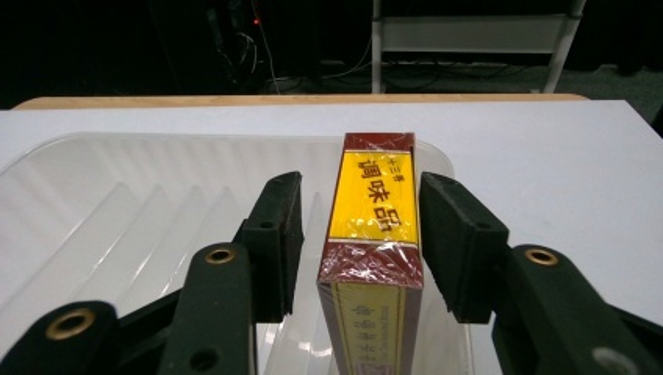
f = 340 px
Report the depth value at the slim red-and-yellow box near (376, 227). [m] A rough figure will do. 0.08
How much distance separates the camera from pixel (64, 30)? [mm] 1164
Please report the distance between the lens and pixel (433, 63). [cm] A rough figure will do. 191
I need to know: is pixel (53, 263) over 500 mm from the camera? No
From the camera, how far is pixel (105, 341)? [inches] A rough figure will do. 2
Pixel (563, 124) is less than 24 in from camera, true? Yes
